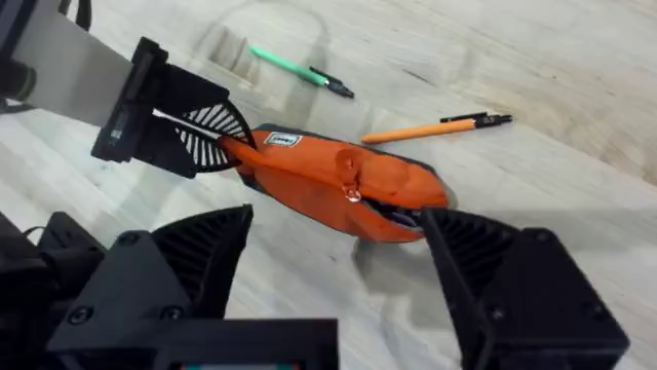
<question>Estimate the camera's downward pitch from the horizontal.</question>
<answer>70 degrees</answer>
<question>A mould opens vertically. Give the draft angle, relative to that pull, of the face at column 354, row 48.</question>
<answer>90 degrees</answer>
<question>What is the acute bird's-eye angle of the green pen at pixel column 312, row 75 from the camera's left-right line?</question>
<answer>29 degrees</answer>
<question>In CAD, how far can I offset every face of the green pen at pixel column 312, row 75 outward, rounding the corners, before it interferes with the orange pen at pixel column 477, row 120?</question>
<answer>46 mm</answer>
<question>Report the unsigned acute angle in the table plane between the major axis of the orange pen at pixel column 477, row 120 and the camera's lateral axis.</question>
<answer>6 degrees</answer>
